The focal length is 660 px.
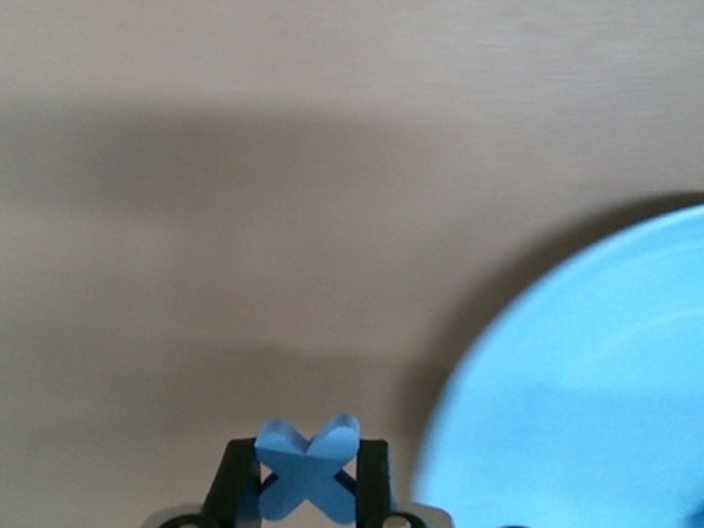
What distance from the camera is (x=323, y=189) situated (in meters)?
0.20

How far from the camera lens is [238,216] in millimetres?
203

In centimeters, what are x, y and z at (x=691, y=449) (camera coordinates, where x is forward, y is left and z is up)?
(21.1, -10.9, -6.0)

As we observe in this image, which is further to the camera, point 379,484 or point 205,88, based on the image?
point 205,88

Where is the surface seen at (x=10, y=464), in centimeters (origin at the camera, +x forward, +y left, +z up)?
(22.8, 11.9, -7.0)

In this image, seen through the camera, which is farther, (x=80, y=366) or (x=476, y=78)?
(x=80, y=366)

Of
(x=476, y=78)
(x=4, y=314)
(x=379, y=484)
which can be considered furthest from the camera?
(x=4, y=314)

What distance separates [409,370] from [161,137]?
0.351 ft

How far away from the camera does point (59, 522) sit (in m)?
0.23

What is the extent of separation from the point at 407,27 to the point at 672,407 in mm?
144

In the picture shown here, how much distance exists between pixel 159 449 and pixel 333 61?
141 millimetres

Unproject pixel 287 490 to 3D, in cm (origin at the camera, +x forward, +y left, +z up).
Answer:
(14.9, 1.4, -5.1)

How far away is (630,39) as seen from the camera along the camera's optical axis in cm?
18.5

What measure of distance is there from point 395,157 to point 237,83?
5.2 centimetres

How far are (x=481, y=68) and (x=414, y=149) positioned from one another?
30 mm

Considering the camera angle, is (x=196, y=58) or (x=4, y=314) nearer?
(x=196, y=58)

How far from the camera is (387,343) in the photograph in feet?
0.69

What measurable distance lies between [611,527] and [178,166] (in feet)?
0.60

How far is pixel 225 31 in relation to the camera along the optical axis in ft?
0.62

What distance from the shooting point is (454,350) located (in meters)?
0.21

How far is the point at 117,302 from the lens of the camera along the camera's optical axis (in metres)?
0.21

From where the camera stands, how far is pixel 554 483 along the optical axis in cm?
21.4

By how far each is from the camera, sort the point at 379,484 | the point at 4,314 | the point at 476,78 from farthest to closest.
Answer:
the point at 4,314 > the point at 476,78 > the point at 379,484
